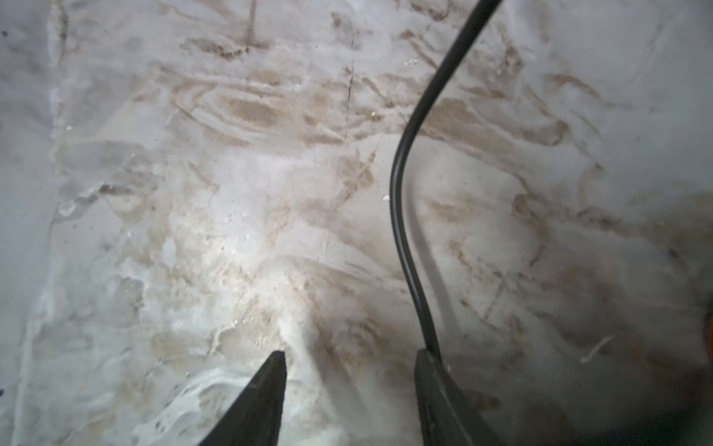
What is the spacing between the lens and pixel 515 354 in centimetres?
11.0

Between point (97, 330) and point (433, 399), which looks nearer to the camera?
point (433, 399)

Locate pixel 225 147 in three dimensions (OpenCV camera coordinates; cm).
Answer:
(-5.9, -3.2, 11.7)

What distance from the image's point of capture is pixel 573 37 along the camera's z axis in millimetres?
111

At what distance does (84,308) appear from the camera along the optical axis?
118 millimetres

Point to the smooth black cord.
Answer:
[396,193]

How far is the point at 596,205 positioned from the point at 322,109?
12.8cm

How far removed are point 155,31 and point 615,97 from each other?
213mm

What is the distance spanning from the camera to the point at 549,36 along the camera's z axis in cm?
11.2

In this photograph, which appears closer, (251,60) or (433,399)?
(433,399)

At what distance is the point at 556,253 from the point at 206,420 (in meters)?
0.17

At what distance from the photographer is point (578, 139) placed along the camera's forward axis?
0.363 feet

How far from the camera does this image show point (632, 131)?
110 millimetres

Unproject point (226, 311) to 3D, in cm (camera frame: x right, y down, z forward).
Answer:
(-5.7, 3.9, 11.5)

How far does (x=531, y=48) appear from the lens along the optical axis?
112mm

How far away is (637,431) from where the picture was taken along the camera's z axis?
0.354 ft
